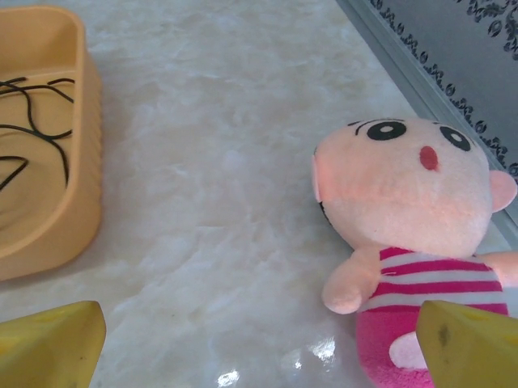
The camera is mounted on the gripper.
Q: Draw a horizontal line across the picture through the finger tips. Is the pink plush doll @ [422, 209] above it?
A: yep
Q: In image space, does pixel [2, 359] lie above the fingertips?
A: nope
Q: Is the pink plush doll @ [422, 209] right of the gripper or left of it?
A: right
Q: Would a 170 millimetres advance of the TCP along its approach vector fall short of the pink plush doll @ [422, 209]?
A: nope
